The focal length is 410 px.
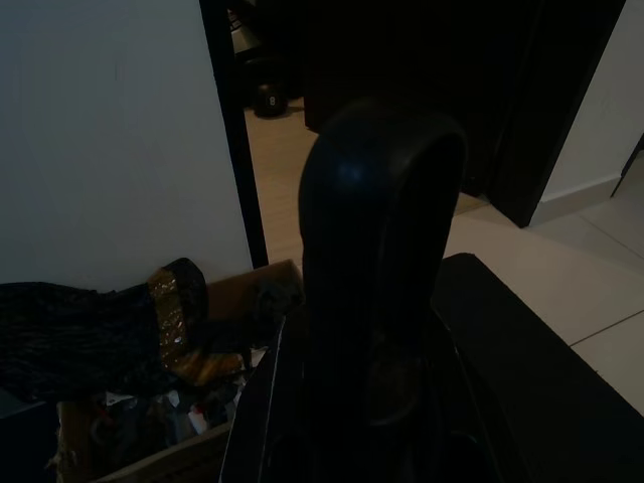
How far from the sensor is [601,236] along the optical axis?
906 mm

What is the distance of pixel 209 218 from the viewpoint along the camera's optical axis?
0.529 m

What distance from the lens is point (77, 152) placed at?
413mm

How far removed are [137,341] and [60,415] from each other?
0.345 ft

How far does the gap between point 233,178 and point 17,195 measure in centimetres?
22.4

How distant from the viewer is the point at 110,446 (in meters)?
0.465

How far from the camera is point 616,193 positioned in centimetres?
99.6

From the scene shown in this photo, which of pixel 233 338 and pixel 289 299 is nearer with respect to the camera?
pixel 233 338

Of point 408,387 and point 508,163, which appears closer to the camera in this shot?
point 408,387

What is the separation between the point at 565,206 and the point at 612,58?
317mm

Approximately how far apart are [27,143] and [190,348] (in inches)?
10.81

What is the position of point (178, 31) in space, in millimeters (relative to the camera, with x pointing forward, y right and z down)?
(387, -131, -197)

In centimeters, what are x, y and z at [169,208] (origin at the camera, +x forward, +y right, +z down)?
(49.6, -17.9, -3.5)

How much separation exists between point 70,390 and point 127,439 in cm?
8.3

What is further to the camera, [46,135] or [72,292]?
[72,292]

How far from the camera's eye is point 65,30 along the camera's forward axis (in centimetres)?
35.1

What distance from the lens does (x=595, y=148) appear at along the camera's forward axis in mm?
871

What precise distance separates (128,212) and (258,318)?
230 millimetres

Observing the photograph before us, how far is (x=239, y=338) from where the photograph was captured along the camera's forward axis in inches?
20.16

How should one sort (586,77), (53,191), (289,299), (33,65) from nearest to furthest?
1. (33,65)
2. (53,191)
3. (289,299)
4. (586,77)

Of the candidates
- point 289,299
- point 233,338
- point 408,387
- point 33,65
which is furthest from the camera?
point 289,299

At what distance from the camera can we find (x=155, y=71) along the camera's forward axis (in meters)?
0.399

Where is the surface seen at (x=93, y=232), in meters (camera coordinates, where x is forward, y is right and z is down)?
(0.472, -0.259, -0.006)
